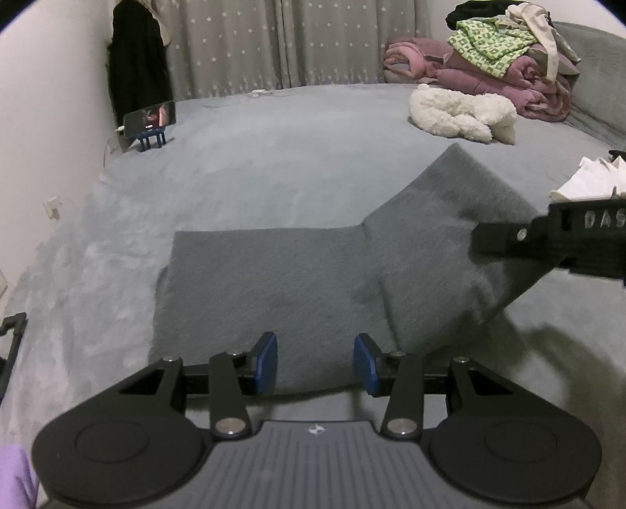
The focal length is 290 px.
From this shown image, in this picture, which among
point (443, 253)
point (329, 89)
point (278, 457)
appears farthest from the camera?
point (329, 89)

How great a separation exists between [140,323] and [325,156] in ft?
1.221

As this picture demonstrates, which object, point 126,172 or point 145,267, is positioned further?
point 126,172

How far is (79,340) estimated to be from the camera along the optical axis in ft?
0.614

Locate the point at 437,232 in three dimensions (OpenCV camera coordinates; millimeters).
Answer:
(85, -27, 190)

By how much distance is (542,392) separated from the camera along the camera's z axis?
5.59 inches

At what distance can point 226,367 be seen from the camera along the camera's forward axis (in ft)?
0.289

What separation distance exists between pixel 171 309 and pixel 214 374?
0.389ft

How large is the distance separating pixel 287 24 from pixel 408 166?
2156 millimetres

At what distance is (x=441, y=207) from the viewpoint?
0.195 metres

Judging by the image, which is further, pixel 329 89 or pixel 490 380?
pixel 329 89

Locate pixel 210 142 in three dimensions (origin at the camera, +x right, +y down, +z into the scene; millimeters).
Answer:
(-238, -295, 589)

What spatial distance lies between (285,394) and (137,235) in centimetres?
26.7

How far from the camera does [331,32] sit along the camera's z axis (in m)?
1.770

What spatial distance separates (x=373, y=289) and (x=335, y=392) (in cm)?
7.8

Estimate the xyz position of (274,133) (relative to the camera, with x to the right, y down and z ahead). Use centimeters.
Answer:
(-9.0, -30.2, 58.3)

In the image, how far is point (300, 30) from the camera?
1704mm

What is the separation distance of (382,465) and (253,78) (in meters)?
2.476

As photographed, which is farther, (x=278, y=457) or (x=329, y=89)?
(x=329, y=89)

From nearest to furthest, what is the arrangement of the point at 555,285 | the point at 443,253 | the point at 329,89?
1. the point at 443,253
2. the point at 555,285
3. the point at 329,89

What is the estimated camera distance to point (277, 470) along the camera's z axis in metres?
0.047

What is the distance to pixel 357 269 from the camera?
8.62 inches

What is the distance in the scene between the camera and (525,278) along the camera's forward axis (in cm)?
13.4
